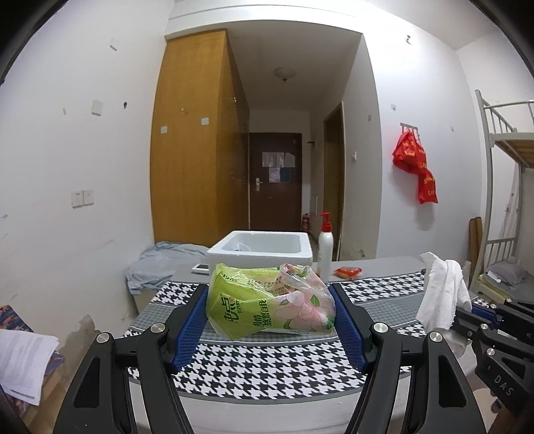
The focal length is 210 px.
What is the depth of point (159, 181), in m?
1.482
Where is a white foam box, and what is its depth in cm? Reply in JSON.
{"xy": [225, 252], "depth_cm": 34.2}
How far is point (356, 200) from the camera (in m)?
1.913
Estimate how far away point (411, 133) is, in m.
1.233
